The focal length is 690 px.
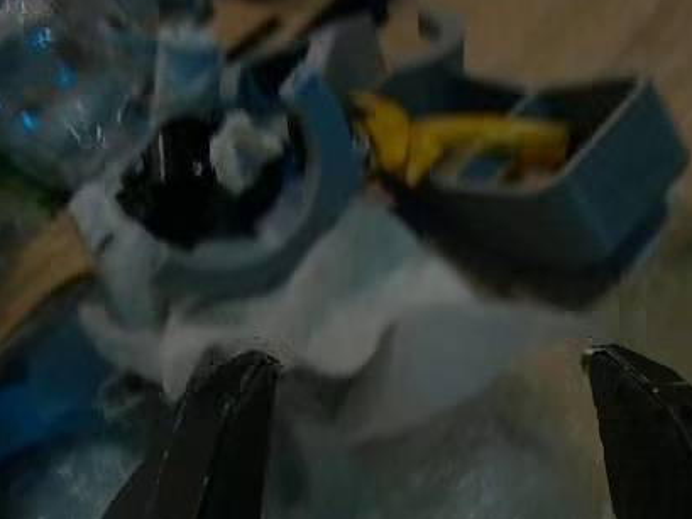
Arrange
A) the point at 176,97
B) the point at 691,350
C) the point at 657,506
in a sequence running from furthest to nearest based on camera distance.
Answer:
the point at 176,97 → the point at 691,350 → the point at 657,506

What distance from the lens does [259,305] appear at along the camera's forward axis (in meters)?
0.18

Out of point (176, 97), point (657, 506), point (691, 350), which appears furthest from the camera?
point (176, 97)

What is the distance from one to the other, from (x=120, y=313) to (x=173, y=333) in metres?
0.02

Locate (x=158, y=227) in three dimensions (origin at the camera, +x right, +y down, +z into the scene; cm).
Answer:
(-5.3, -0.9, 19.8)

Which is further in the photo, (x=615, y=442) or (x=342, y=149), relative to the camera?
(x=342, y=149)

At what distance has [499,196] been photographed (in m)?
0.17

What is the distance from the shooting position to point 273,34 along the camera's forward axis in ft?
1.14

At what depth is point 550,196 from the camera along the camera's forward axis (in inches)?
6.49

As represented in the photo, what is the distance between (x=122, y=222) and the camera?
0.20 meters

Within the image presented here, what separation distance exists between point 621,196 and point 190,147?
0.396ft

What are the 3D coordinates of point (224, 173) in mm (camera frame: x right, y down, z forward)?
(-34, -24, 197)

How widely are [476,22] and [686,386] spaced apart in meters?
0.23

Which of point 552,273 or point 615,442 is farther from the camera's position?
point 552,273

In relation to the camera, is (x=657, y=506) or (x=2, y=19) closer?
(x=657, y=506)

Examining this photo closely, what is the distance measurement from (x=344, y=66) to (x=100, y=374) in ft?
0.40

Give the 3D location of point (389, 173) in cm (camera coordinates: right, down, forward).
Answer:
(1.3, -2.6, 20.9)

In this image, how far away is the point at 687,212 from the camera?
0.19 metres

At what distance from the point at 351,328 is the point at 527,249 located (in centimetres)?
5.6

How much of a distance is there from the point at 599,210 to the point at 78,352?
14.2 centimetres

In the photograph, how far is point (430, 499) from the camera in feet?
0.52

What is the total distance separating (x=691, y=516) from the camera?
0.07m

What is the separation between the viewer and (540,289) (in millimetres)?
188
